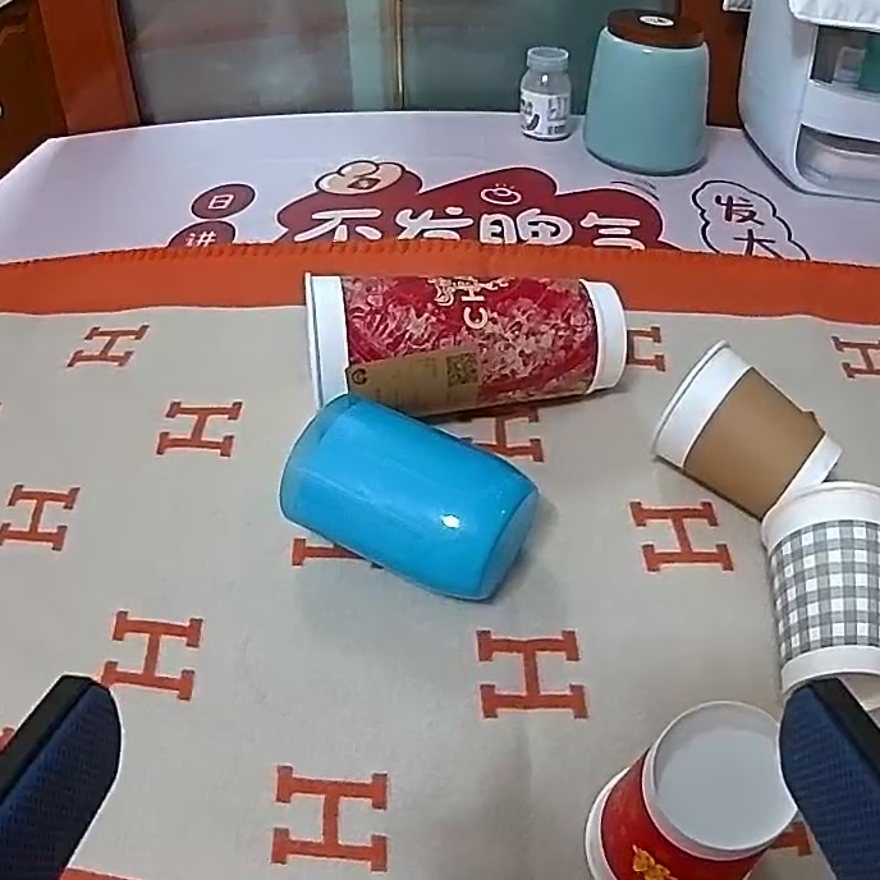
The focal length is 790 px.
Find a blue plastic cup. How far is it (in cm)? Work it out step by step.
Pixel: (404, 499)
Opposite edges: (376, 564), (441, 429)
Apparent span = √((441 - 376)² + (564 - 429)²) = 150 px
Actual span ≈ 6.8 cm
Distance = focal length × actual span / apparent span = 790 × 6.8 / 150 = 35.8 cm
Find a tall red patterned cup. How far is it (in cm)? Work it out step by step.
Pixel: (466, 345)
Opposite edges: (310, 346), (626, 348)
Apparent span = √((626 - 310)² + (348 - 346)²) = 316 px
Actual span ≈ 17.2 cm
Distance = focal length × actual span / apparent span = 790 × 17.2 / 316 = 43.0 cm
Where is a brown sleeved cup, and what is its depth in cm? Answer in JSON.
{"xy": [747, 431], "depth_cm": 36.8}
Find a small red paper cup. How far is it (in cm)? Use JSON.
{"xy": [683, 812], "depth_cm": 22.3}
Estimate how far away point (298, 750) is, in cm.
31.7
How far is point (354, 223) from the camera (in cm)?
61.6
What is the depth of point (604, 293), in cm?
43.3
